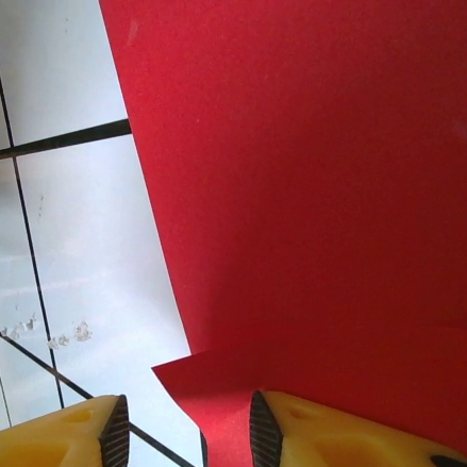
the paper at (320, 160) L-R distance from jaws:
2.2 cm right.
